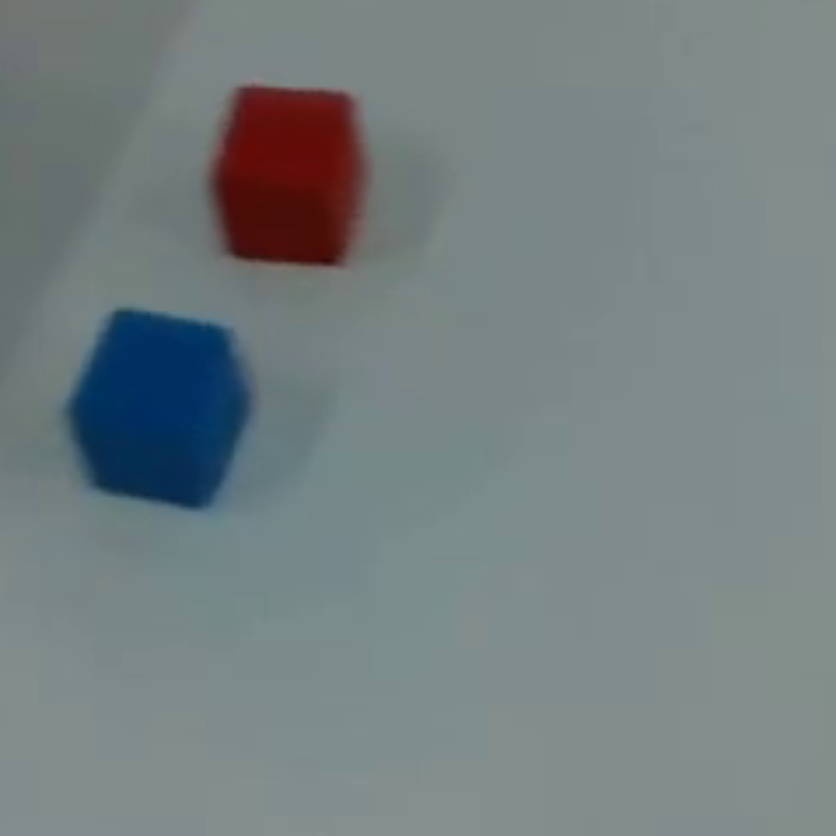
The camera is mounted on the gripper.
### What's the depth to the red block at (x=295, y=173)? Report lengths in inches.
Close to 19 in.

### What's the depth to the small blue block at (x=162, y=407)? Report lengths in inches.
Close to 18 in.

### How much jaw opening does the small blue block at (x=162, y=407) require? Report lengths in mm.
My estimate is 39 mm.

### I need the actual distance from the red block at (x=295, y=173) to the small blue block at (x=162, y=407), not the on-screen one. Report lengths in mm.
Somewhere around 71 mm.

